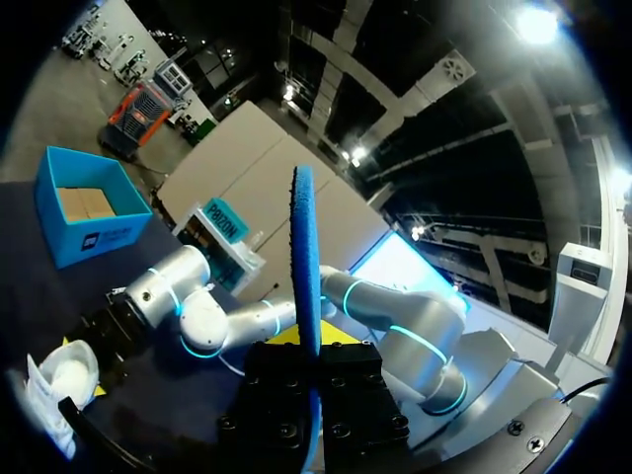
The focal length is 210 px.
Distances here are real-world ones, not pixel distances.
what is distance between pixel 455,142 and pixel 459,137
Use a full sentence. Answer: The distance separating pixel 455,142 and pixel 459,137 is roughly 0.17 meters.
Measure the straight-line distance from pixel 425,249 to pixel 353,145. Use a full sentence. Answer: Pixel 353,145 lies at a distance from pixel 425,249 of about 4.37 meters.
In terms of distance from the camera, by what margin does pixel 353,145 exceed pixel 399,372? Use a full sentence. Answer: Taking pixel 399,372 as the reference, pixel 353,145 is farther away by 5.60 meters.
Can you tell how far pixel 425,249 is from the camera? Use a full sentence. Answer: The photo places pixel 425,249 at a depth of 6.79 meters.
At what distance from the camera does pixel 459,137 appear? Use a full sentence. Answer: Pixel 459,137 is at a depth of 2.99 meters.
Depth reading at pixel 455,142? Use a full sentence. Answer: Pixel 455,142 is at a depth of 3.15 meters.
